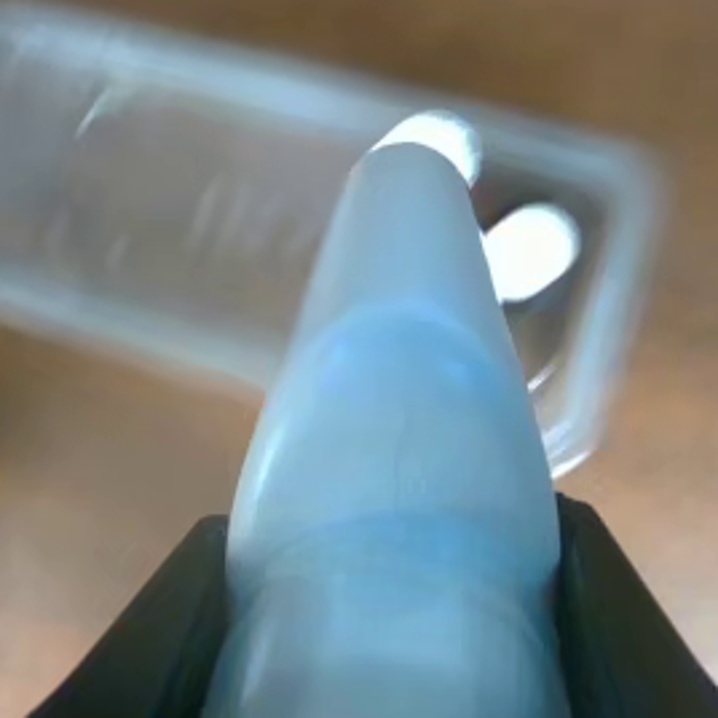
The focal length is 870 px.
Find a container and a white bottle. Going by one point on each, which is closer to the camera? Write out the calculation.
Container: pixel (140, 156), depth ≈ 48.3 cm
White bottle: pixel (395, 518), depth ≈ 7.1 cm
Depths: 7.1 < 48.3
Closer to the camera: white bottle
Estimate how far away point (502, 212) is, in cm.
43.9
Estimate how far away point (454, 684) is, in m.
0.06
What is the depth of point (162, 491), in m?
0.47
